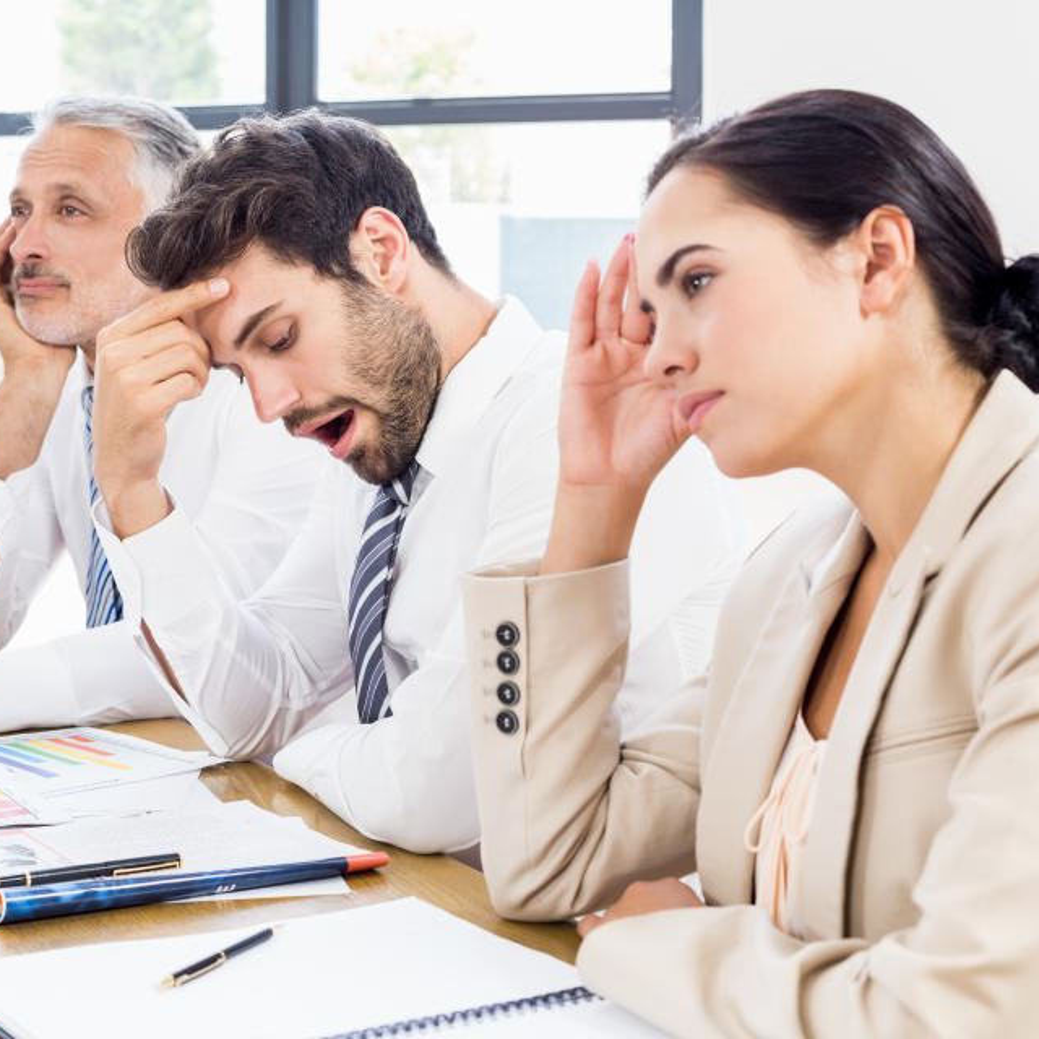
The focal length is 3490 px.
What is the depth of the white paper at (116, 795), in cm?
239.4
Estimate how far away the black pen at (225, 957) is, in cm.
202.5
